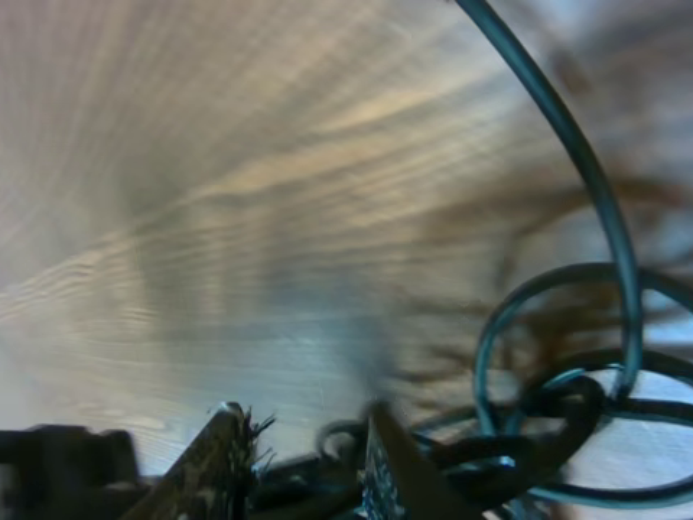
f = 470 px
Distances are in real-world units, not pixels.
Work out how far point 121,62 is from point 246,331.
Approximately 0.140 m
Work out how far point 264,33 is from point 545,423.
Approximately 0.155 m
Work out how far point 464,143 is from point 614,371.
Approximately 0.076 m
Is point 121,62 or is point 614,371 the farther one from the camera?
Point 121,62
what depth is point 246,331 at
Approximately 0.245 m
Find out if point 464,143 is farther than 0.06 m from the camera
Yes
